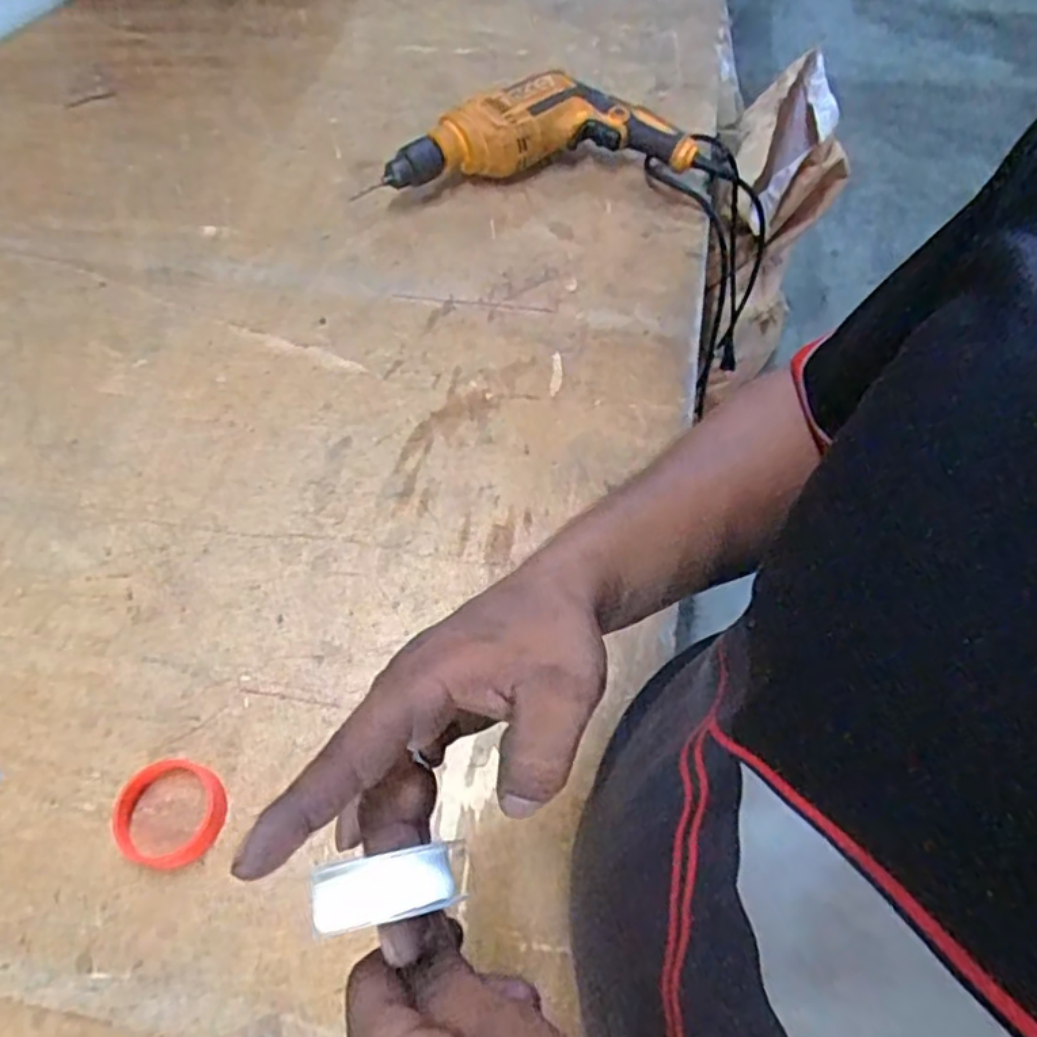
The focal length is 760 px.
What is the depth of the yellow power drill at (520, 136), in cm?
82.6
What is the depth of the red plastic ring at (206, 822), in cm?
51.6
